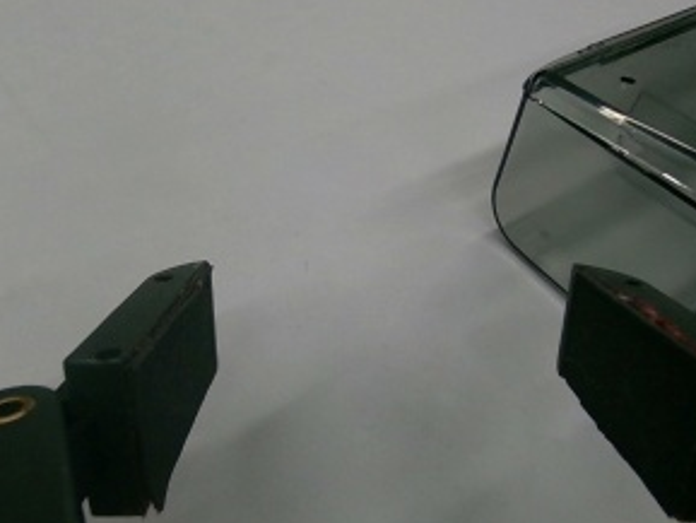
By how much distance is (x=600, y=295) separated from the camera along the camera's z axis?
90mm

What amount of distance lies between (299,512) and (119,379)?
9.7cm

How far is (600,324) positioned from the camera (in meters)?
0.091

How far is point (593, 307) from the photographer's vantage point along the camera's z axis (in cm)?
9.2

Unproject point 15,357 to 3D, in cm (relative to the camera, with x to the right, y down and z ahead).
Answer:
(-10.2, 3.0, 15.7)

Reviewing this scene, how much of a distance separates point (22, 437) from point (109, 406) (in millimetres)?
11

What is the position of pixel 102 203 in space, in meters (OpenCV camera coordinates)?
(-0.097, -0.023, 0.205)

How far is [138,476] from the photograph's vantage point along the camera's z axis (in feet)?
0.227

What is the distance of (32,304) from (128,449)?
0.417ft

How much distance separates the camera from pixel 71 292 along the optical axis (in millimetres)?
175

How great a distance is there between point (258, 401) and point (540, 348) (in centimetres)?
10.3

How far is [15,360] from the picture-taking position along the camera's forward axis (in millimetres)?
157

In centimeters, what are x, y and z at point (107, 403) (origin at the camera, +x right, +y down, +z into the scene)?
(-3.1, 1.8, 6.6)

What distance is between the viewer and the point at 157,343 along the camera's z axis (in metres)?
0.073

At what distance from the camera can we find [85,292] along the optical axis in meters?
0.176

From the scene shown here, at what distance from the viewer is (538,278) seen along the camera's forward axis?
0.211 m
